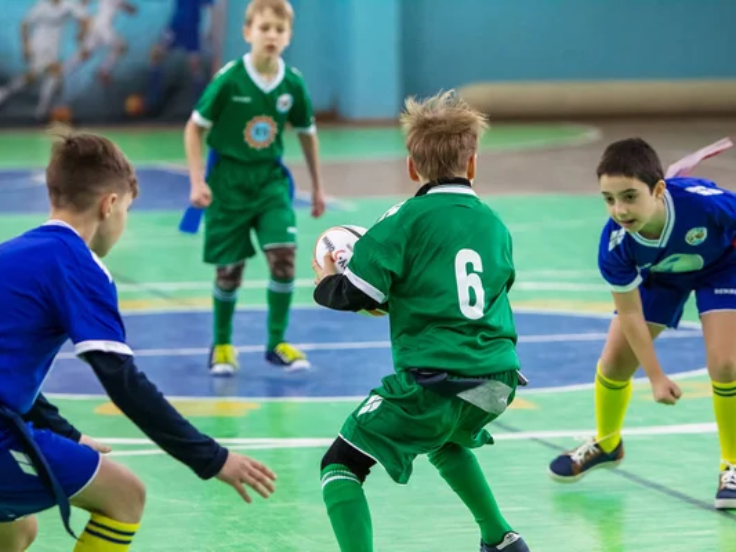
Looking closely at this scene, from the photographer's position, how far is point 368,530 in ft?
24.2

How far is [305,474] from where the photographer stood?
10.2 m

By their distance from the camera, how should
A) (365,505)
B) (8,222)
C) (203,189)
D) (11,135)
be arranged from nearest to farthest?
(365,505)
(203,189)
(8,222)
(11,135)

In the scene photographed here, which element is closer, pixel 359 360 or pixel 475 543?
pixel 475 543

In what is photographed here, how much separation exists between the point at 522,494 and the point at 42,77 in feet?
115

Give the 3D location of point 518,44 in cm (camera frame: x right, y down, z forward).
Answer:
(276, -424, 4614)

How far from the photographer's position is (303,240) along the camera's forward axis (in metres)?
21.5

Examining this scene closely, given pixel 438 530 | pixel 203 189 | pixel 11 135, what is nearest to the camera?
pixel 438 530

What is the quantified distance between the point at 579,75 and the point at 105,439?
118ft

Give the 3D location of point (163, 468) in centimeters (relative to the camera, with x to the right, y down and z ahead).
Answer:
(-85, 80, 1044)

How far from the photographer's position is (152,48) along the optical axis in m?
44.2

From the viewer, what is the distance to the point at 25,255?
20.8ft

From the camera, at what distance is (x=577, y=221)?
23.2 metres

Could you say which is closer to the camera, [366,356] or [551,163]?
[366,356]

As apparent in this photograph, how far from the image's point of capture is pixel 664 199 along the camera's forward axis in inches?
367

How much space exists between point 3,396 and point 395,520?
303 centimetres

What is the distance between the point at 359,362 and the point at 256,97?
1.59 meters

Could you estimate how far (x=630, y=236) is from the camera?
942cm

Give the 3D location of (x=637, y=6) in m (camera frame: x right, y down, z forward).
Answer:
(4.94, -4.95, 46.21)

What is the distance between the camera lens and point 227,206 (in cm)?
1387

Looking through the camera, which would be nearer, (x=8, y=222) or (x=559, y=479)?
(x=559, y=479)

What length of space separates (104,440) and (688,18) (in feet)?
119

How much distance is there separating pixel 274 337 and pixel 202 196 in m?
1.10
